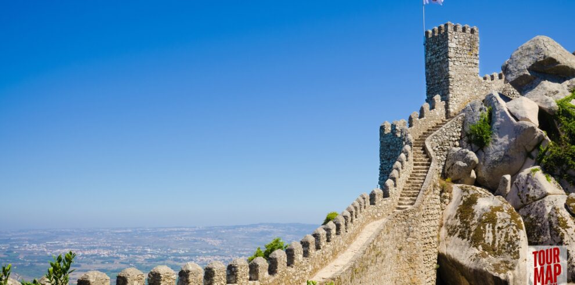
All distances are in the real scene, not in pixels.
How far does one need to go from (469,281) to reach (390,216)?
3.64 m

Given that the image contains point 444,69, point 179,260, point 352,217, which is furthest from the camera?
point 179,260

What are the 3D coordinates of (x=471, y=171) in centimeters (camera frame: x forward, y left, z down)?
(2322, -776, 121)

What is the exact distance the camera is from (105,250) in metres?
51.2

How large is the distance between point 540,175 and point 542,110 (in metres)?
3.73

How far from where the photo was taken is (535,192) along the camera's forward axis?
21000 mm

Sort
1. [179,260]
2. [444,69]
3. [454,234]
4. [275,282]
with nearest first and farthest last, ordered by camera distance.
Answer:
1. [275,282]
2. [454,234]
3. [444,69]
4. [179,260]

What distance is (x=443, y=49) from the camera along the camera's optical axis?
1086 inches

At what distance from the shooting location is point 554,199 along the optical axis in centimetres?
2047

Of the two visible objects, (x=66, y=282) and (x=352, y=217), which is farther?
(x=352, y=217)

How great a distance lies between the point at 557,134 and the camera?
22.9m

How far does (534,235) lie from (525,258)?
1.55 meters

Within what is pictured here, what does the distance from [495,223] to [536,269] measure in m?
2.08

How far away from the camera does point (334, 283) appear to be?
14.4 metres

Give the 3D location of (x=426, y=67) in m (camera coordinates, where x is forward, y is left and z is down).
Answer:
(28.38, -7.13, -3.84)

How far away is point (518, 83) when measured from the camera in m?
26.1

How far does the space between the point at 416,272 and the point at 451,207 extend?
11.3ft

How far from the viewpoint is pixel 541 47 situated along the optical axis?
1023 inches

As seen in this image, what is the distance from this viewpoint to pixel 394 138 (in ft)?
81.2

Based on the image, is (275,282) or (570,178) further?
(570,178)

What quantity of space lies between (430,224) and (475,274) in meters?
2.67

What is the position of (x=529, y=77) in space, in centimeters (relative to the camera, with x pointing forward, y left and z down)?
(2578, -1134, -303)

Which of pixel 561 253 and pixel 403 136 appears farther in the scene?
pixel 403 136
